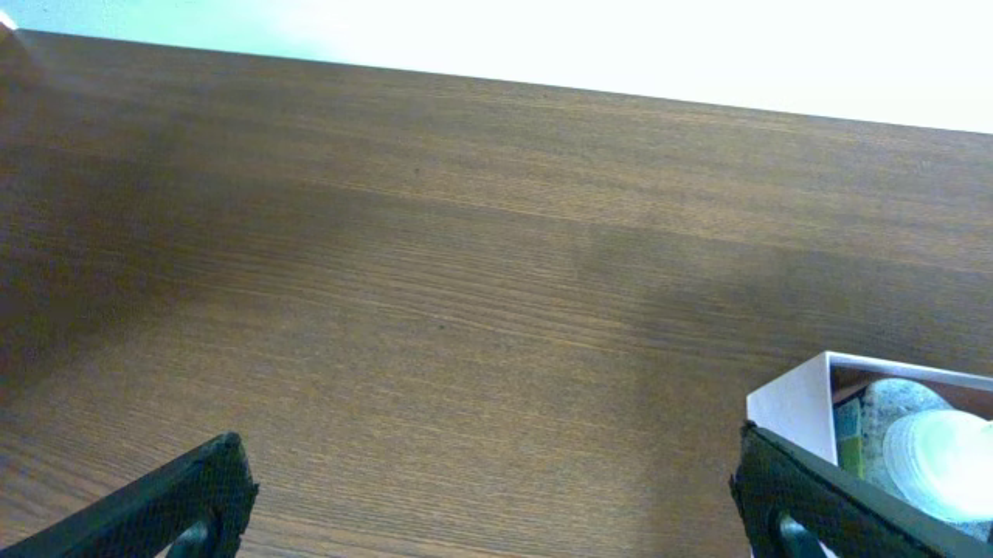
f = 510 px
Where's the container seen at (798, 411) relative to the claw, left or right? Horizontally, the container seen at (798, 411) is offset from the gripper to the right.
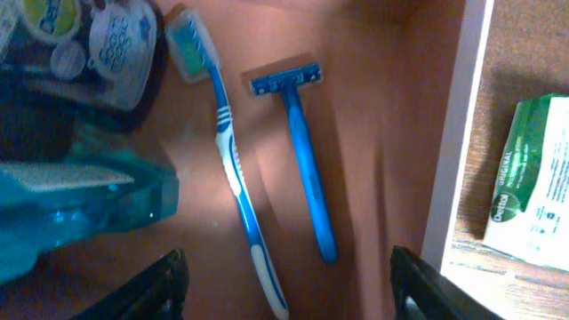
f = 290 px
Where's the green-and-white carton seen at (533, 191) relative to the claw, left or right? Horizontally, the green-and-white carton is offset from the gripper to the right.
